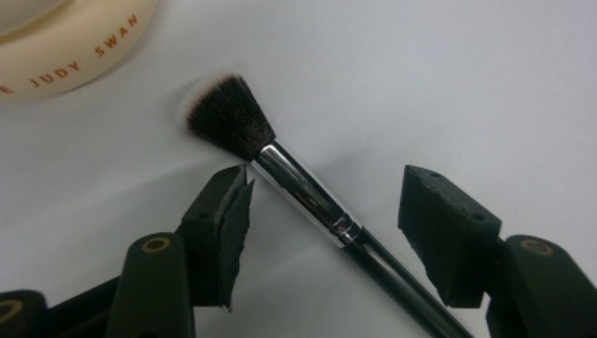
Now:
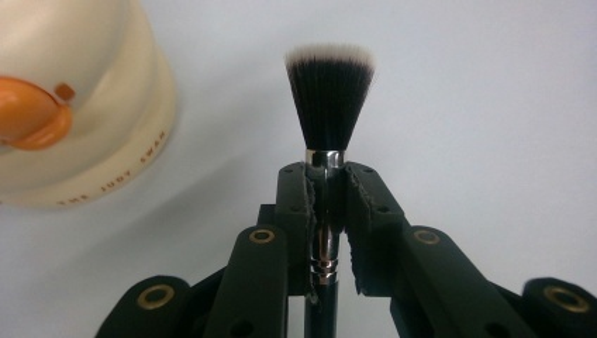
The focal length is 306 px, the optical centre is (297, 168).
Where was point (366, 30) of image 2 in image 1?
out of view
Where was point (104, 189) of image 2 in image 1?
[38, 83]
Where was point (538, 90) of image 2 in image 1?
out of view
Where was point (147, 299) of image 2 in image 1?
on the gripper
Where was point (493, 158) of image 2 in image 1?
[575, 133]
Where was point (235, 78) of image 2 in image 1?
out of view
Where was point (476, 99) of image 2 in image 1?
[569, 51]
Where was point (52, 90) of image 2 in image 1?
out of view
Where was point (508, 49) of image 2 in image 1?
out of view
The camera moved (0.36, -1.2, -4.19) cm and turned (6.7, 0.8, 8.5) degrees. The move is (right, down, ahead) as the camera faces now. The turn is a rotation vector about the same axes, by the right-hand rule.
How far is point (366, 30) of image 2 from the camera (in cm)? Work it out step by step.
In image 1: out of view, so can't triangulate
Estimated depth ≈ 19.3 cm
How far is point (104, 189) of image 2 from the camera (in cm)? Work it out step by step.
In image 1: (38, 83)
Lens distortion: small
Corrected for the turn = (38, 83) rotated by (-6.7, -0.8, -8.5) degrees = (28, 158)
Shift in x = 28 - 104 = -76 px
Pixels from centre = 28 - 297 = -269 px
Depth = (focal length × move right - pixels from centre × move ahead) / shift = (306 × 0.36 - (-269) × (-4.19)) / (-76) = (110.16 - 1127.11) / (-76) = -1016.95 / (-76) = 13.4 cm
